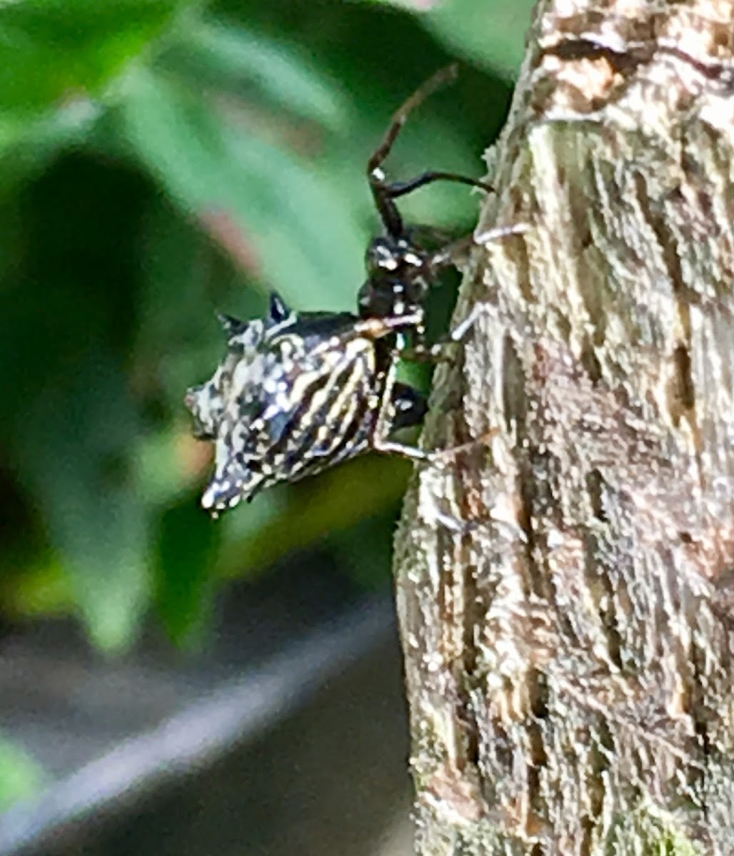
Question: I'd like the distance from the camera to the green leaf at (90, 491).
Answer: The depth is 104mm.

